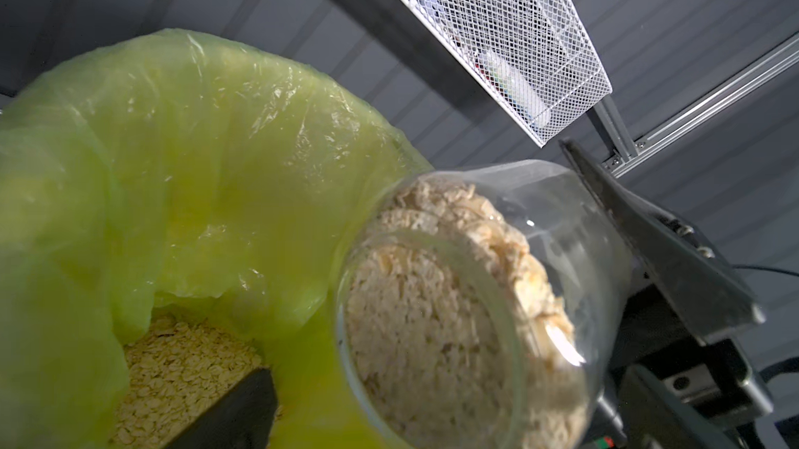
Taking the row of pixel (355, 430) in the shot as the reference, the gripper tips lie above it.
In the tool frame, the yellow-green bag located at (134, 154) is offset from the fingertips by 14.2 cm left, 2.7 cm up and 8.7 cm forward.
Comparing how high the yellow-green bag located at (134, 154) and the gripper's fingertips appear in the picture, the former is higher.
